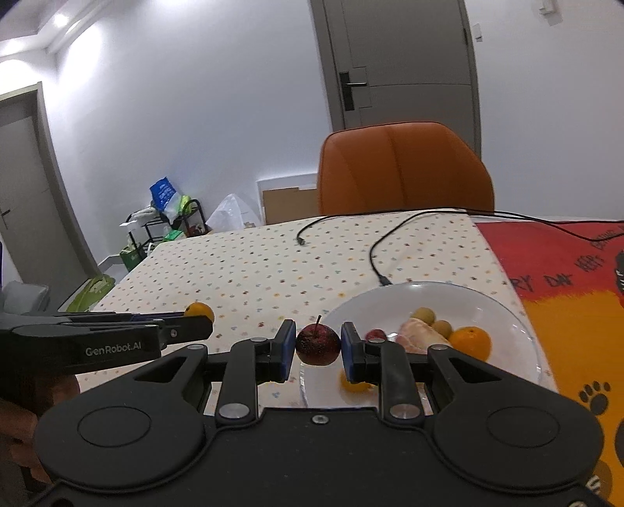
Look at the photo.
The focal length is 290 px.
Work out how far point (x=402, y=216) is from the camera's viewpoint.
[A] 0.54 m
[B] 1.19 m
A
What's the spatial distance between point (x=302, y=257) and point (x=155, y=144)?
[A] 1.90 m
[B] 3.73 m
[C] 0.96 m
A
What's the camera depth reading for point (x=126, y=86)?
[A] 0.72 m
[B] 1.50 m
B
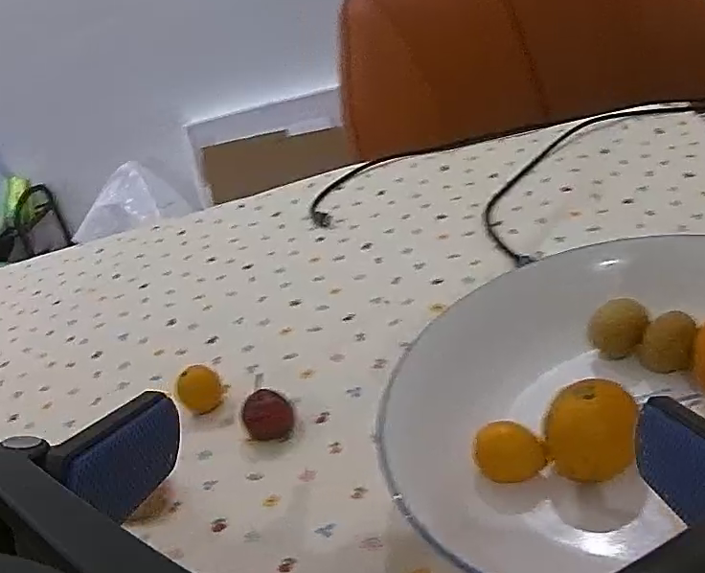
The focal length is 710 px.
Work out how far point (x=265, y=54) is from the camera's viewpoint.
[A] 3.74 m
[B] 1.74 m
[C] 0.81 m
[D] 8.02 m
B
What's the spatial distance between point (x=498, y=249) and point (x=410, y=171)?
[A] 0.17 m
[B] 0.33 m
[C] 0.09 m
A
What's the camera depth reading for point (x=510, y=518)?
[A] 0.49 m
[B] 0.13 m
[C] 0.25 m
C
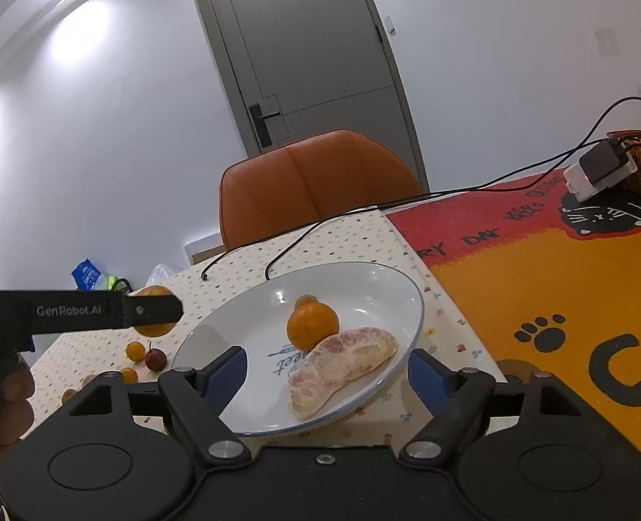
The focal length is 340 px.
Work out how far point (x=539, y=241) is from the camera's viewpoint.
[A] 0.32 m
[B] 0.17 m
A
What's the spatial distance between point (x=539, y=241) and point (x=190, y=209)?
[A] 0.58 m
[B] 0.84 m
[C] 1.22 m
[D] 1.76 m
D
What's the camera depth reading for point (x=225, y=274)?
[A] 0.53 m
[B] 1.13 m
A
